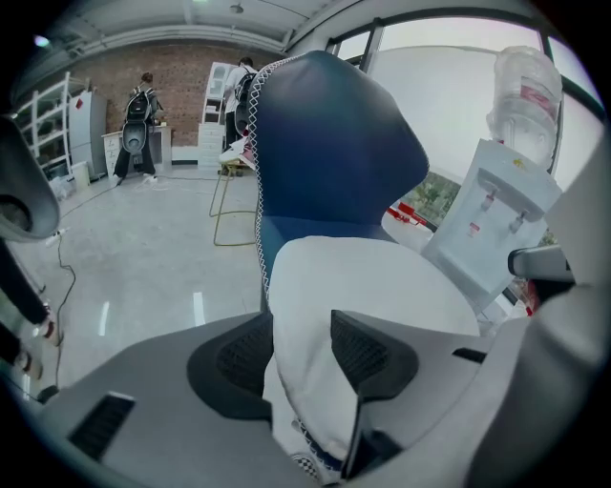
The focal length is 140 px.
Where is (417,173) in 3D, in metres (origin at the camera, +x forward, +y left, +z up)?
(0.323, -0.318, 0.186)

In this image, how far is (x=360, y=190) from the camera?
12.55 inches

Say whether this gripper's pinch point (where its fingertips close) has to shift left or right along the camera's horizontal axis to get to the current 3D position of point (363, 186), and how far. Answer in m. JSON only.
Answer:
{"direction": "right", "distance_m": 0.131}

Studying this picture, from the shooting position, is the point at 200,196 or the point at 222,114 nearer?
the point at 200,196

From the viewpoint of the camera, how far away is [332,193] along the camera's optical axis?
0.302 meters

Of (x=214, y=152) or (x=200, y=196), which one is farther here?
(x=214, y=152)

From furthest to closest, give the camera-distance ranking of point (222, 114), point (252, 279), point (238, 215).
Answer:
1. point (222, 114)
2. point (238, 215)
3. point (252, 279)

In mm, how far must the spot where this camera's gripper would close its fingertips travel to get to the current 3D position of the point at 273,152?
225

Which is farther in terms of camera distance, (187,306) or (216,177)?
(216,177)

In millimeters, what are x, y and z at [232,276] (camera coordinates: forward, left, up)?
(664, 356, -183)

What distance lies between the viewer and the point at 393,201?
15.18 inches

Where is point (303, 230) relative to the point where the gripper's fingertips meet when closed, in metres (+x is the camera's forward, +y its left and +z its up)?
(0.180, 0.010, 0.074)

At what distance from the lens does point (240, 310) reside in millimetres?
548

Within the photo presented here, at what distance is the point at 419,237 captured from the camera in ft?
1.515

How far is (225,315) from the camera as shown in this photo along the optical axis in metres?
0.510

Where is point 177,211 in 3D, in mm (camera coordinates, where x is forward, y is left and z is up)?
(958, 1051, 241)

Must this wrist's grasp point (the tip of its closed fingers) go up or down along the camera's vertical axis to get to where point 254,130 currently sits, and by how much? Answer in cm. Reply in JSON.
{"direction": "up", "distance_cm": 20.9}

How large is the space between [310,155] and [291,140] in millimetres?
45

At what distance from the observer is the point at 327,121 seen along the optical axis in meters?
0.208

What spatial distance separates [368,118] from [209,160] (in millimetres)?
2666

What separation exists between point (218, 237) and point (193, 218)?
12.97 inches

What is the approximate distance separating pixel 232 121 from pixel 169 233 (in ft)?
6.204

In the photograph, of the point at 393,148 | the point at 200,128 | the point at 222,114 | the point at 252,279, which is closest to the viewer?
the point at 393,148

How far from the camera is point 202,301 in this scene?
51.6 centimetres

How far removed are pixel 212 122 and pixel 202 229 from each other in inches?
96.41

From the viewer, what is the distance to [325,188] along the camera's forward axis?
0.288 m

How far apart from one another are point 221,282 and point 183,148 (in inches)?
119.36
